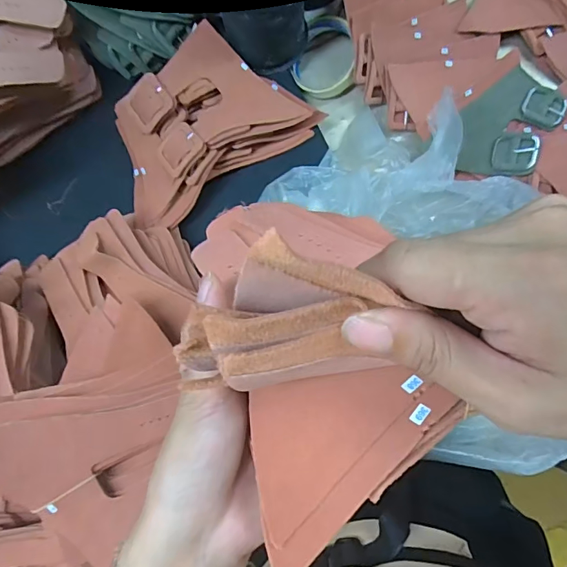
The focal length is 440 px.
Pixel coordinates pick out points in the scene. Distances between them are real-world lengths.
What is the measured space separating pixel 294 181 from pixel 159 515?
356mm

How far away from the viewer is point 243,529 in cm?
19.5

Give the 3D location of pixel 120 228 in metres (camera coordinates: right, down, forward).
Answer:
(-0.175, -0.059, 0.469)

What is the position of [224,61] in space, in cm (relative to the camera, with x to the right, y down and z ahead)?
(-6.5, -24.6, 48.3)

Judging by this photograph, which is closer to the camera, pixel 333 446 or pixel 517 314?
pixel 517 314

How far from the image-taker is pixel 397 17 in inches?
19.67

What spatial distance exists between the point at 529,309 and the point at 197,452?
0.14 meters

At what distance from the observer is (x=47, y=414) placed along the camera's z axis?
33.5 centimetres

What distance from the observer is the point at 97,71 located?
532 mm

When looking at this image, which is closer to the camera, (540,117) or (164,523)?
(164,523)

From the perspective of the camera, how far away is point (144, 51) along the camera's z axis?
0.50 metres

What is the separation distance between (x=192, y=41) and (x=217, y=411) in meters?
0.43

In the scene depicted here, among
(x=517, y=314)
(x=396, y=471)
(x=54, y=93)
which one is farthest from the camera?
(x=54, y=93)

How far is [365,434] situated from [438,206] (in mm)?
349

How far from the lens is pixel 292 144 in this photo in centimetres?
51.6

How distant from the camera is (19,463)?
335 mm

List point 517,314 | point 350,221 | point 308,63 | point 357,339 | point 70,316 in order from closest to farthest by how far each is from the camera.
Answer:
point 517,314 → point 357,339 → point 350,221 → point 70,316 → point 308,63

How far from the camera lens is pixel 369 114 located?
0.53 metres

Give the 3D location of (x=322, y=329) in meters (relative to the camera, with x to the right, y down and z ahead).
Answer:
(0.013, 0.015, 0.142)

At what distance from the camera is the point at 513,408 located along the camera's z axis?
0.428 ft

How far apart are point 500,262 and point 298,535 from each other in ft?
0.41

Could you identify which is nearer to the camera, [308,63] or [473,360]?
[473,360]

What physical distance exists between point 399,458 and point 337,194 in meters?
0.31
